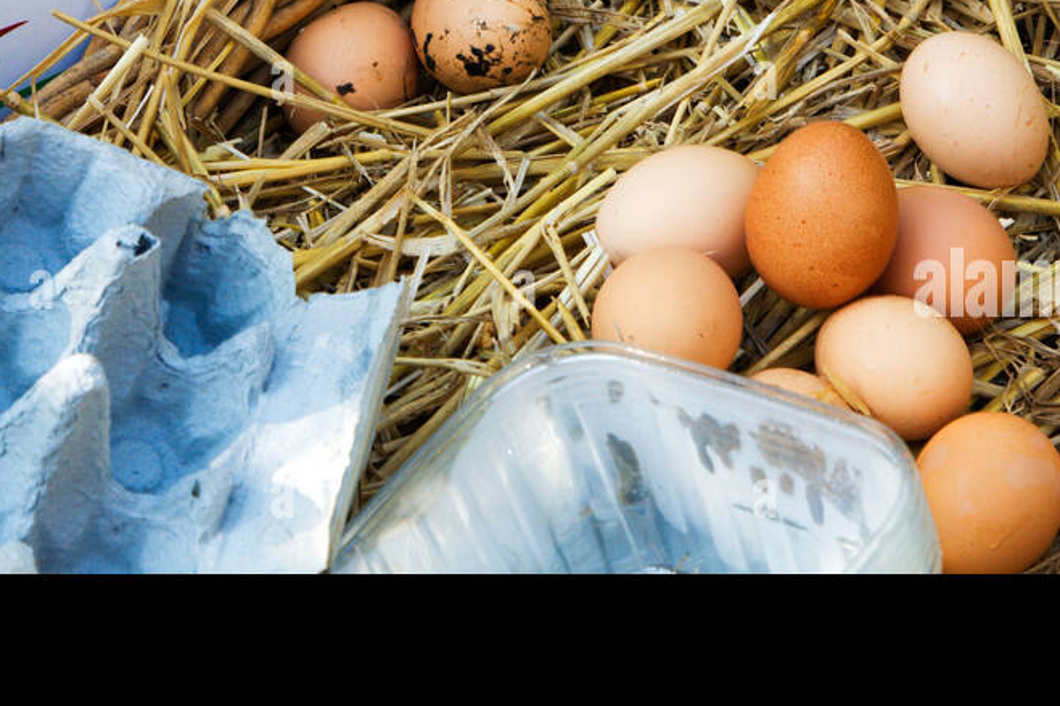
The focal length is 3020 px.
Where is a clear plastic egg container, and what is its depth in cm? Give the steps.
Position in the image: (645, 478)
Edges: (391, 481), (917, 481)
Span in the image = 917 − 391 = 526 px
True span ≈ 15.3 cm
Distance = focal length × true span ÷ span in the image = 3020 × 15.3 ÷ 526 = 87.8 cm
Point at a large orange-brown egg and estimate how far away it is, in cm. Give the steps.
Position in the image: (821, 216)
Edges: (806, 304), (837, 121)
Span in the image = √((837 − 806)² + (304 − 121)²) = 186 px
True span ≈ 5.7 cm
Distance = focal length × true span ÷ span in the image = 3020 × 5.7 ÷ 186 = 92.5 cm
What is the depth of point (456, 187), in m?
1.018
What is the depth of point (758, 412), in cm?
85.9
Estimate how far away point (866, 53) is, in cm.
103.0
